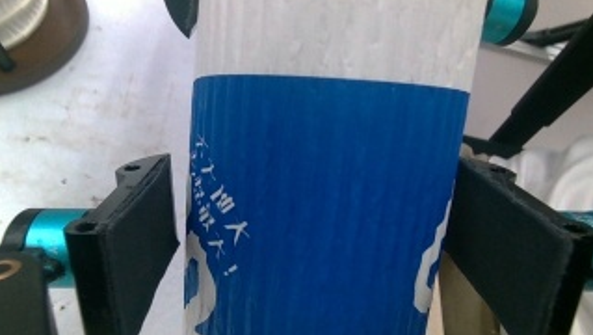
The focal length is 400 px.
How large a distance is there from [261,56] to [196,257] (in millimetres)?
41

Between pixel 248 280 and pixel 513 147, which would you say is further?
pixel 513 147

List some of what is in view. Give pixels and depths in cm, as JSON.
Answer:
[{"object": "dark round holder", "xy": [19, 56], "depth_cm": 20.1}]

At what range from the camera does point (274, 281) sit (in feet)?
0.228

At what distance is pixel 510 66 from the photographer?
1123mm

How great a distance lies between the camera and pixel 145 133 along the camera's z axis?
0.686ft

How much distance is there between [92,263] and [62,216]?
16mm

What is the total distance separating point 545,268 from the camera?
0.222 ft

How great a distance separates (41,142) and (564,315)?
0.713ft

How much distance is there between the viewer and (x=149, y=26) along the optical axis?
9.48 inches

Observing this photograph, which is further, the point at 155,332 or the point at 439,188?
the point at 155,332

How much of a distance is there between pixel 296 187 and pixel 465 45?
38mm

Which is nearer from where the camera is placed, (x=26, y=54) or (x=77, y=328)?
(x=77, y=328)

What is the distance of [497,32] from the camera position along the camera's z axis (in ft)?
0.361

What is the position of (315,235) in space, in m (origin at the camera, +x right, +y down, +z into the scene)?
(0.003, 0.011, 0.067)

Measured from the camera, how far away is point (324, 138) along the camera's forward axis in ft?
0.211

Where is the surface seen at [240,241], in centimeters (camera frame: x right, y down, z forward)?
(-1.0, 1.3, 7.0)

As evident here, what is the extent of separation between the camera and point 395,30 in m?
0.062
